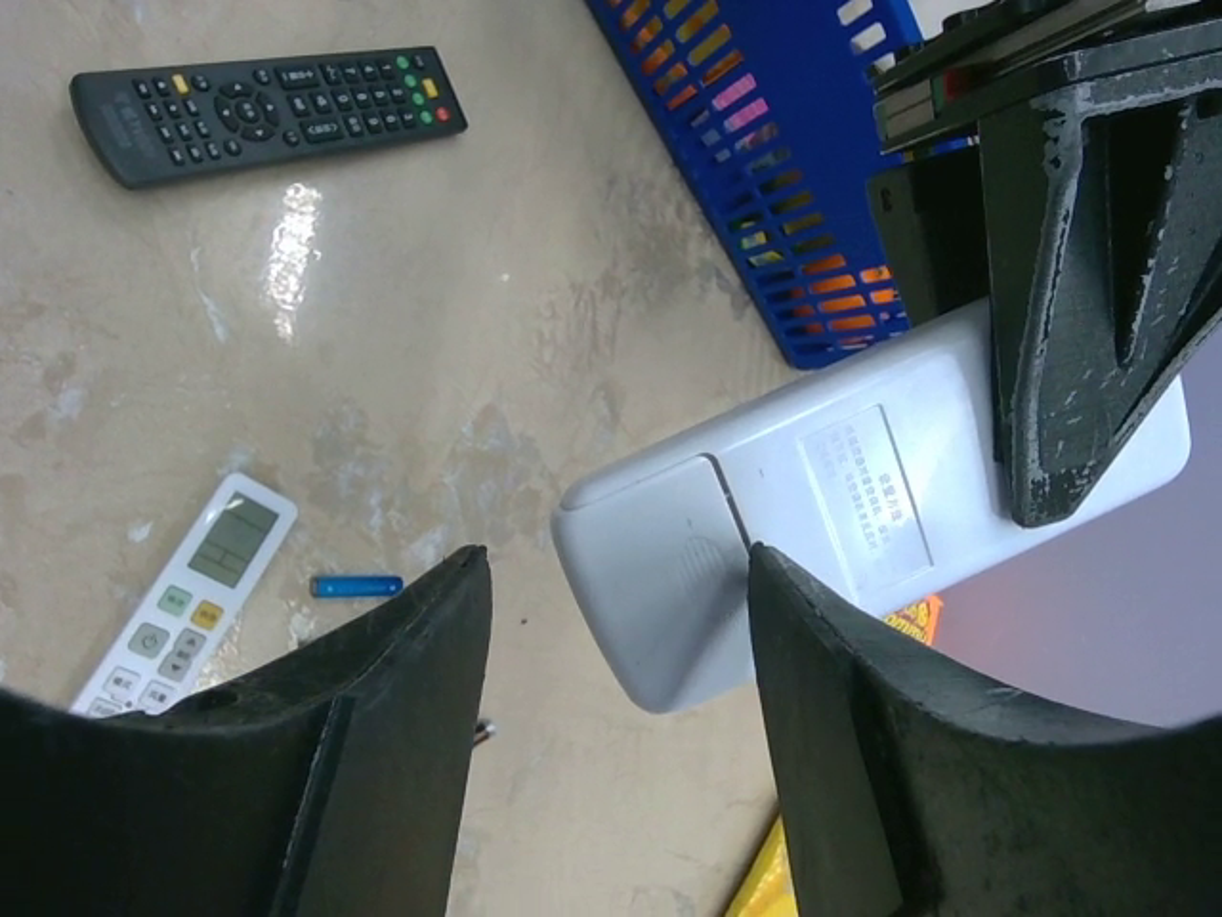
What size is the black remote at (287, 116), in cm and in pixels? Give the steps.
Real span ~ 18.0 cm
Opposite edges: (85, 132), (456, 104)
Span in pixels = sqrt((456 - 85)**2 + (132 - 104)**2) = 372 px
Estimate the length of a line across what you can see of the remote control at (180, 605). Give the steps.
Real span ~ 3.4 cm
Opposite edges: (152, 587), (224, 634)
Span in pixels = sqrt((224 - 152)**2 + (634 - 587)**2) = 86 px
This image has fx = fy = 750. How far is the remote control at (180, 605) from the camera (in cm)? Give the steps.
Depth = focal length * real span / span in pixels = 750 * 3.4 / 86 = 29.7 cm
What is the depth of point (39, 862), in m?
0.039
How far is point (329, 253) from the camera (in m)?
0.381
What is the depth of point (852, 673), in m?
0.083
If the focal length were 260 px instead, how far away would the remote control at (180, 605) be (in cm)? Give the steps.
Depth = focal length * real span / span in pixels = 260 * 3.4 / 86 = 10.3 cm
